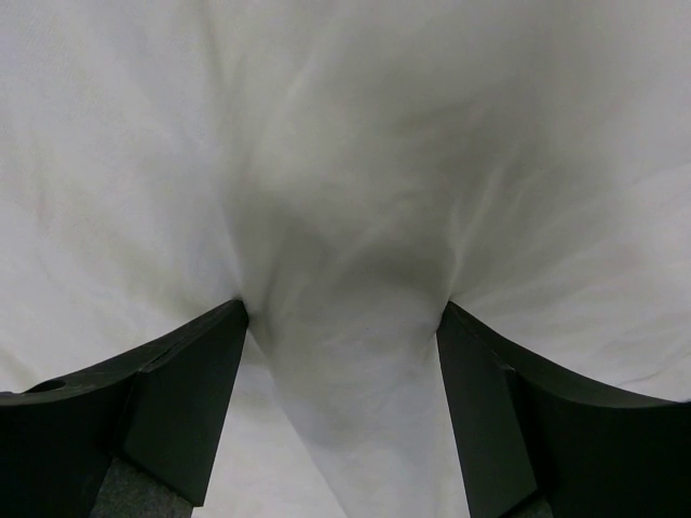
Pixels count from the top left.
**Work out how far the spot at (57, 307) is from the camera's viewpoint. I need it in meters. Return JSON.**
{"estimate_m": 0.14}

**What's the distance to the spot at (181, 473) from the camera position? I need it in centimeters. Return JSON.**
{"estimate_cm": 10}

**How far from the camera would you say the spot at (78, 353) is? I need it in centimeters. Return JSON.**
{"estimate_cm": 16}

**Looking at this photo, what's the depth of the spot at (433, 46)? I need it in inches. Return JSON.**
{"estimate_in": 4}

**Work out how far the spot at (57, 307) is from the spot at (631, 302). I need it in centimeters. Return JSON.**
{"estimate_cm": 20}

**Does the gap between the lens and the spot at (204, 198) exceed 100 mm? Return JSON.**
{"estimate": true}

